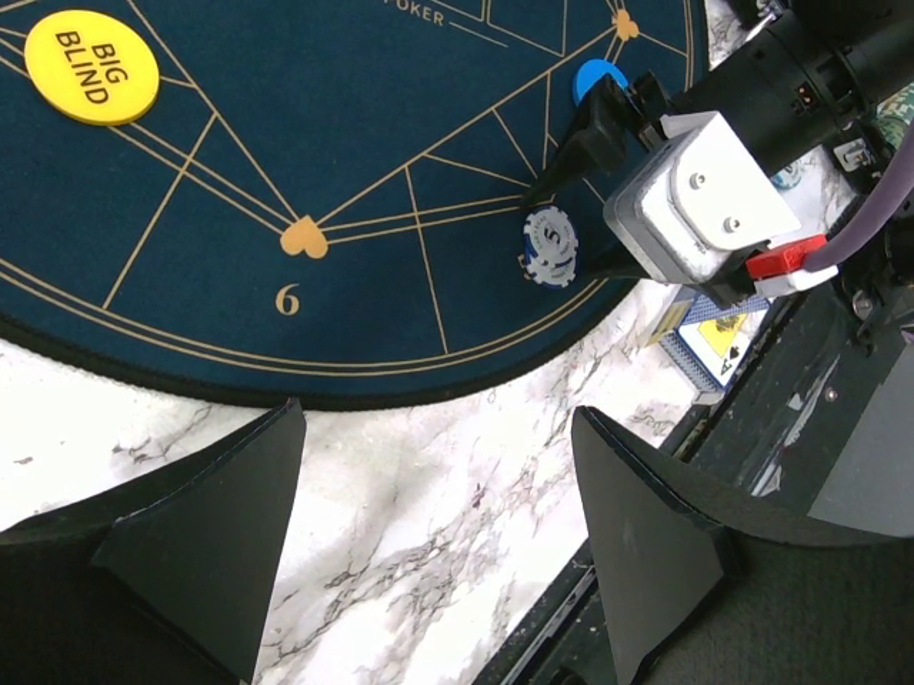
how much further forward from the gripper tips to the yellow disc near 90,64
0.175 meters

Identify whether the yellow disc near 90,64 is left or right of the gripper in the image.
left

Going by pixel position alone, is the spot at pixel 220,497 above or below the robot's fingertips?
below

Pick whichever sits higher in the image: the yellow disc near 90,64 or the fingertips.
the yellow disc near 90,64

